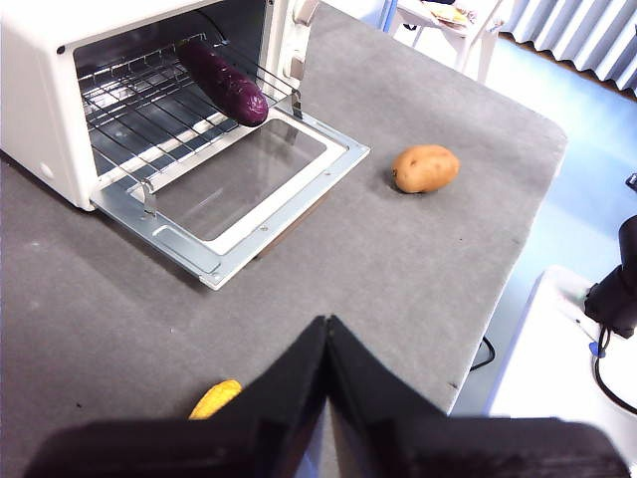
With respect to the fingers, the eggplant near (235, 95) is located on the left.
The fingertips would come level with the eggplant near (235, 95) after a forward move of 0.398 metres.
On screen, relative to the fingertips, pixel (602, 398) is lower.
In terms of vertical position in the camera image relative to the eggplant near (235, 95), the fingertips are further down.
